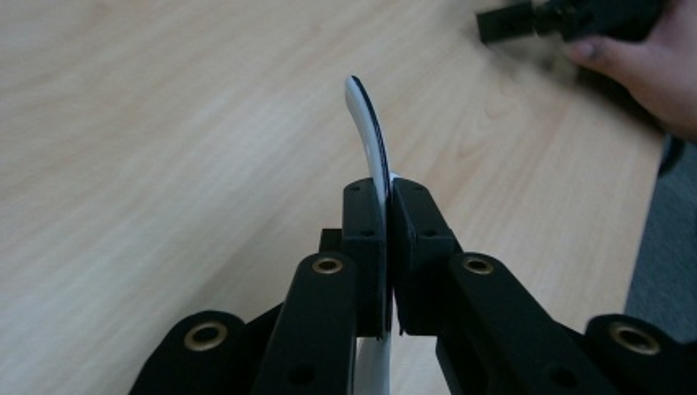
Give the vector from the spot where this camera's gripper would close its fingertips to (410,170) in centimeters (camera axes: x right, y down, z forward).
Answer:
(2.6, -2.4, 9.6)

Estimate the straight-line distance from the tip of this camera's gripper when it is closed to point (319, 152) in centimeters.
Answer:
9.7

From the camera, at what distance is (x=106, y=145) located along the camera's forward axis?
17.4 centimetres

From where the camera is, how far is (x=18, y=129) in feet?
0.550

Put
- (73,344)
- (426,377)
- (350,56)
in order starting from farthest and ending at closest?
(350,56) → (426,377) → (73,344)

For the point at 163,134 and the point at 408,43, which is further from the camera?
the point at 408,43

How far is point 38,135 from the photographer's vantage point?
0.168 m

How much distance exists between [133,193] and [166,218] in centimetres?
2.0

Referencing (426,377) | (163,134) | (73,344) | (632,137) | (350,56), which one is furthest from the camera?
(632,137)

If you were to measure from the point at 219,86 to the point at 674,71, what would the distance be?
30.7cm

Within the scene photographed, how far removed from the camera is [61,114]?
6.91 inches

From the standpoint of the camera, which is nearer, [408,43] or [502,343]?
[502,343]

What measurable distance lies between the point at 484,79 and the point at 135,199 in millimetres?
236

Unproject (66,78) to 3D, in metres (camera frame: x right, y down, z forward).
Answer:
(-0.147, -0.062, 0.184)

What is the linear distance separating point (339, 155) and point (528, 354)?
6.36 inches

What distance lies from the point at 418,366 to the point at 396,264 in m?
0.098

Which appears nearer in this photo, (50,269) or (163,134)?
(50,269)

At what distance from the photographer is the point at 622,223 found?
232 mm

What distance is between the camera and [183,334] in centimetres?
5.7

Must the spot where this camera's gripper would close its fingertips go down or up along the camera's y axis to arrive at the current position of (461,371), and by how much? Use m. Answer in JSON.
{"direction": "down", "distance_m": 0.026}

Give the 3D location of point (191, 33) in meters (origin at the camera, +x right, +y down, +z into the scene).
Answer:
(-0.096, -0.100, 0.216)

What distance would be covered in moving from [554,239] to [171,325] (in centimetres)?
21.0

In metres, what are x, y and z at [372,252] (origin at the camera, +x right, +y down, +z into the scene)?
(0.005, 0.012, 0.080)

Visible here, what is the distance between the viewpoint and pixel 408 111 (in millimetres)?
229

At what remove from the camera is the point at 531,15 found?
0.819 feet

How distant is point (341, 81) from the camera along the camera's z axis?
0.227 metres

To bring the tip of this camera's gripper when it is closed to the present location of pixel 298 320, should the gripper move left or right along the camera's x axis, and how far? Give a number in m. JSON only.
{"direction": "left", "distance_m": 0.018}
